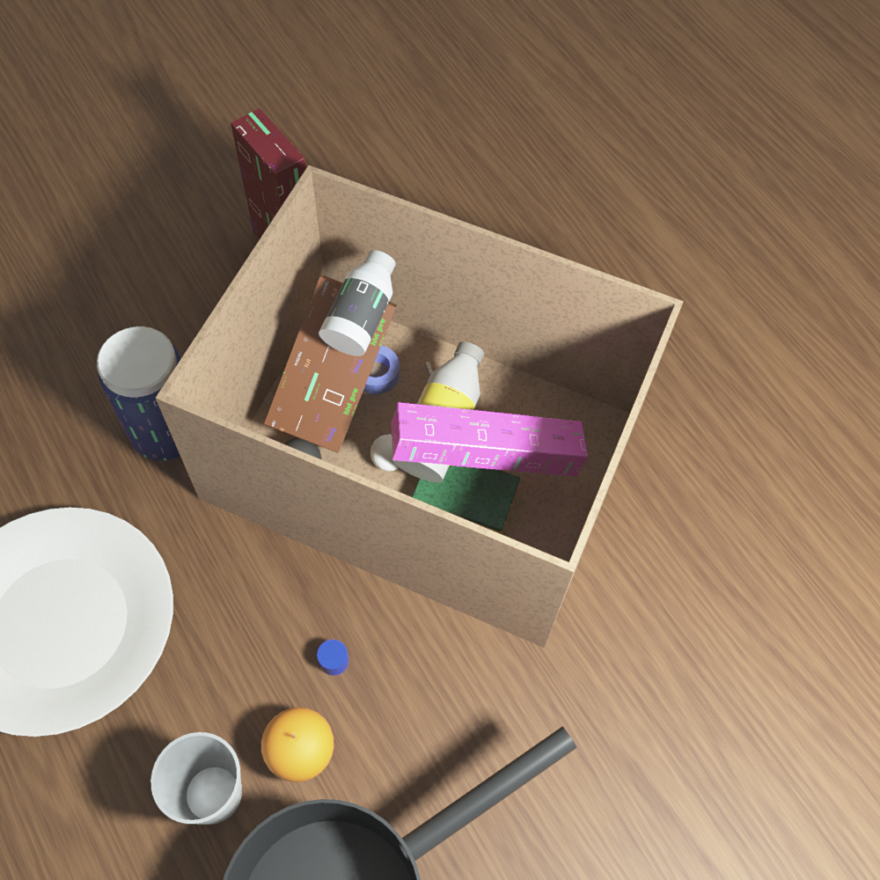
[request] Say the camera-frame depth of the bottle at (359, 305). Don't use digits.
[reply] one hundred four centimetres
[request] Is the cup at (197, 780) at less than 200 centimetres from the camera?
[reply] yes
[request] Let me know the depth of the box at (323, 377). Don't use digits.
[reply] one hundred eleven centimetres
